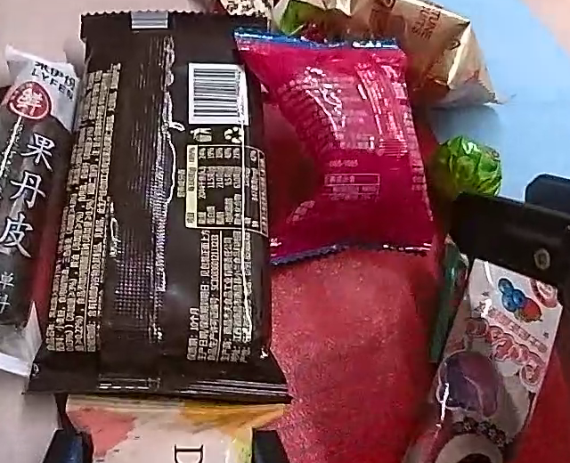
Depth to the spot at (x=347, y=248), please. [metres] Answer in a sentence. Answer: It's about 0.165 metres away.
I'm trying to tell which is farther from the camera, the spot at (x=16, y=159) or the spot at (x=539, y=59). Answer in a sentence. Answer: The spot at (x=539, y=59) is further.
Assess if the spot at (x=107, y=288) is at a larger distance from the camera than the spot at (x=568, y=149). Answer: no
Give an estimate of the distance between the spot at (x=568, y=149) and the spot at (x=506, y=429). [metres] Tell me briefly. Answer: Somewhere around 0.152 metres.
Need depth of the spot at (x=506, y=429) from the camera. [metres] Tell me briefly. Answer: 0.138 metres, roughly.
Is the spot at (x=151, y=137) in excess of 0.2 metres from the lens? Answer: no
